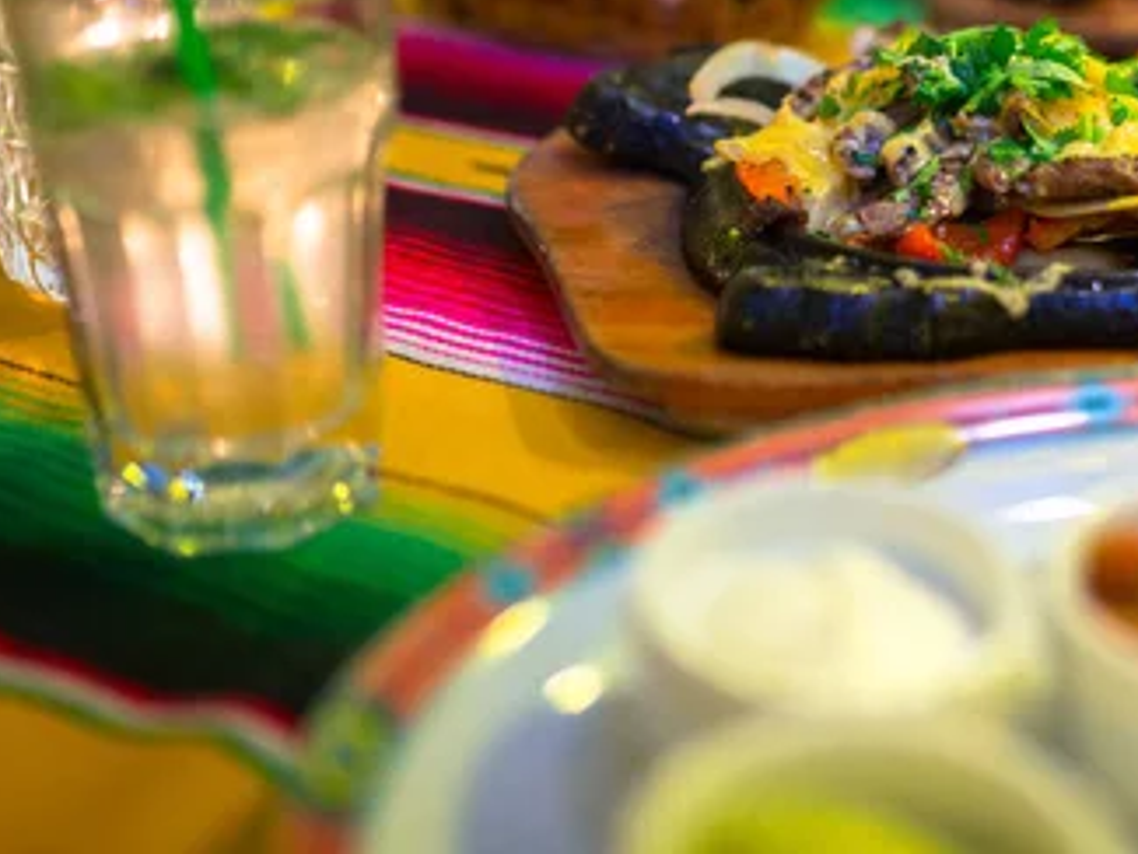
Which is nearer in depth, the cast iron skillet near (1073, 302) or the small white ramekin near (817, 523)? Tell me briefly.
Looks like the small white ramekin.

The small white ramekin near (817, 523): how long (centimeters)? Tell me briefly.
That's around 7.8 cm.

